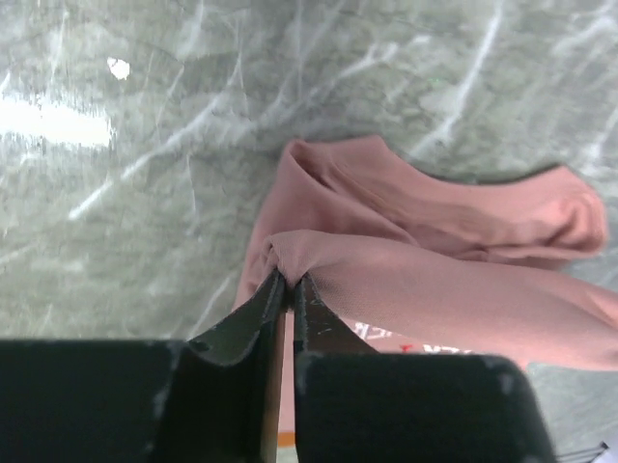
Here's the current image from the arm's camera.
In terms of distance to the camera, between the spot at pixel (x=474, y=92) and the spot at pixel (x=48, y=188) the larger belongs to the spot at pixel (x=474, y=92).
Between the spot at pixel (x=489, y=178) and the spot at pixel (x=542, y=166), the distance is 37 millimeters.
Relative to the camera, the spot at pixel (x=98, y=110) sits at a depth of 138 millimeters.
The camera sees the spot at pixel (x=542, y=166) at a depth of 221 millimeters.
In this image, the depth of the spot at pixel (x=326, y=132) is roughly 169 millimeters.
